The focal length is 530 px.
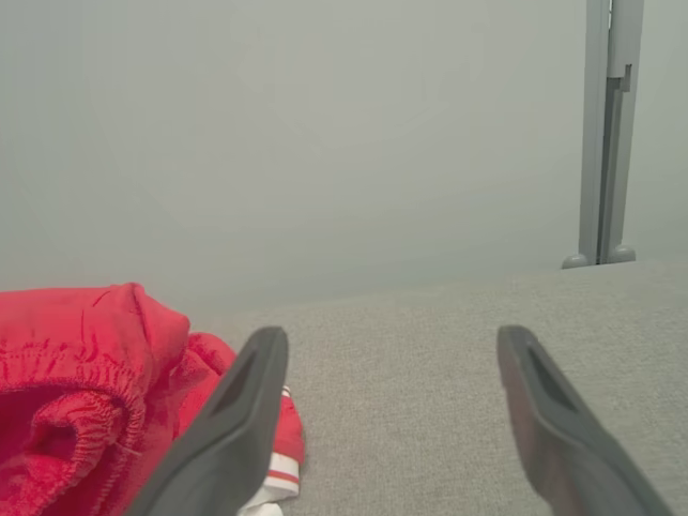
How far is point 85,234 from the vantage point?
2.632 ft

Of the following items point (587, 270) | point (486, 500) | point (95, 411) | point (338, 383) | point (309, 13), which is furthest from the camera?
point (309, 13)

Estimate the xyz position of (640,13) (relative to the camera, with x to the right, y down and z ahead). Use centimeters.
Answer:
(38.4, -31.8, 64.7)

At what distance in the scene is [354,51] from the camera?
0.683m

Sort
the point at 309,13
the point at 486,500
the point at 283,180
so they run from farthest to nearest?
the point at 283,180
the point at 309,13
the point at 486,500

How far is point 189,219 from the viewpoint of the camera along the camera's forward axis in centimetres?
78.5

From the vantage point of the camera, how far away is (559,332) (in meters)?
0.362

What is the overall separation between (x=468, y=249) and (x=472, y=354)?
45.0 centimetres

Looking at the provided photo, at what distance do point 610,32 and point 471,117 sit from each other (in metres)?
0.210

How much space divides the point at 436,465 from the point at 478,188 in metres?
0.542

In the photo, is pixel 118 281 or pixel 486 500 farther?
pixel 118 281

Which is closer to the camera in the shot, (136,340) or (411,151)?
(136,340)

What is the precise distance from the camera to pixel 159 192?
2.529 ft

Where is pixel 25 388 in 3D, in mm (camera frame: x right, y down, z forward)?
(-116, 48, 204)

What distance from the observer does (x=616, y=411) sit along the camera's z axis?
27.7cm

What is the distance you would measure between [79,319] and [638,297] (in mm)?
372

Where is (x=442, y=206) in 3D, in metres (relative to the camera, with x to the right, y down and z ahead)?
(0.145, -0.074, 0.760)

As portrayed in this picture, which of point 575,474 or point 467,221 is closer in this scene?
point 575,474

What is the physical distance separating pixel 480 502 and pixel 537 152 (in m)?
0.586

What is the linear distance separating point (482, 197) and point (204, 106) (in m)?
0.398

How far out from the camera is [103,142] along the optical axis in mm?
744

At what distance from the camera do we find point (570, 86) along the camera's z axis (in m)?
0.685

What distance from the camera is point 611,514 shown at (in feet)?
0.194
